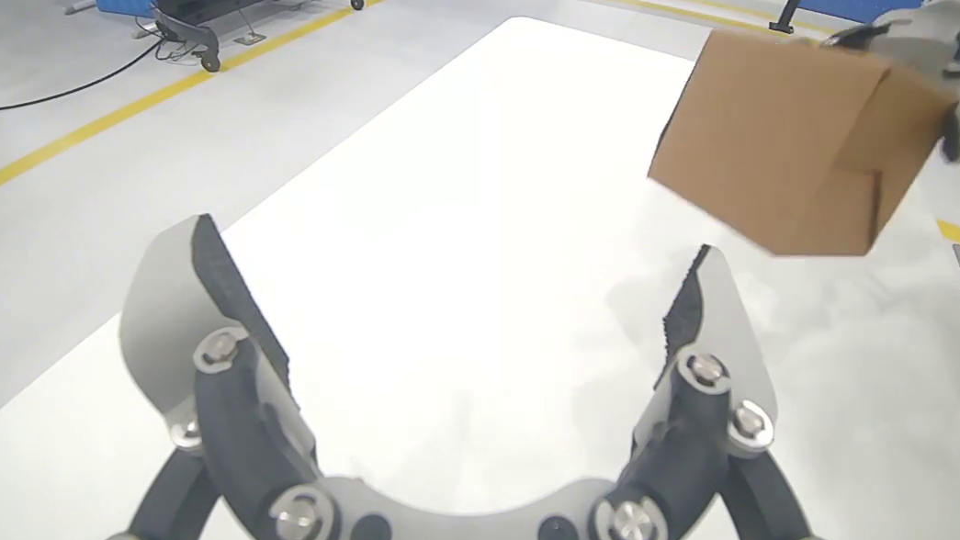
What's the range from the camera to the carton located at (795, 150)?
Approximately 17.8 centimetres.
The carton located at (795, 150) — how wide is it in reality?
11.4 centimetres, roughly.
